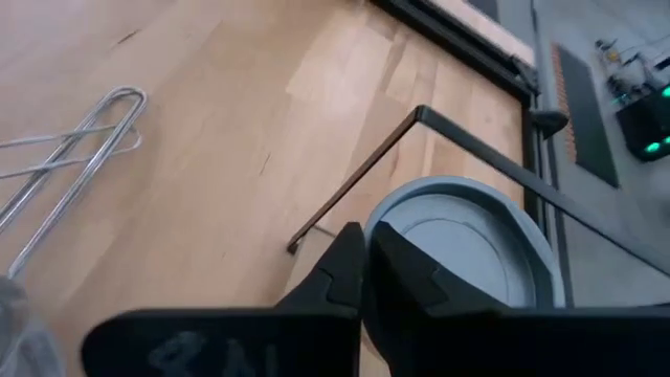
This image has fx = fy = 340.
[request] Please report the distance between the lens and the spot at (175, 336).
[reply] around 0.033 m
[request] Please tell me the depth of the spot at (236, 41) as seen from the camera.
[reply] around 0.362 m
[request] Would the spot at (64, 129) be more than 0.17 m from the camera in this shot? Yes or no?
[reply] yes
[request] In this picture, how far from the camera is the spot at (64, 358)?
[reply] around 0.194 m
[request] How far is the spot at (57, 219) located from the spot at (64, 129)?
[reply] around 0.074 m
